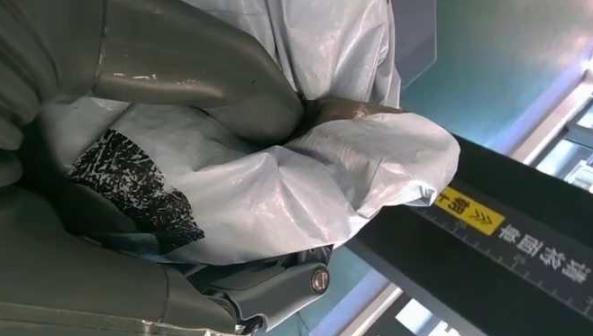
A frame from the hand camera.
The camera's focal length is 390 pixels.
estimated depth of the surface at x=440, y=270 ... 11 inches
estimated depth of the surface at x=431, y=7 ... 18 inches
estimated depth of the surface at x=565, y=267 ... 10 inches
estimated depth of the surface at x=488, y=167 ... 13 inches
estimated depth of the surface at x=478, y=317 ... 10 inches
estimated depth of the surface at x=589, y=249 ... 10 inches
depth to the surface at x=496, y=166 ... 13 inches
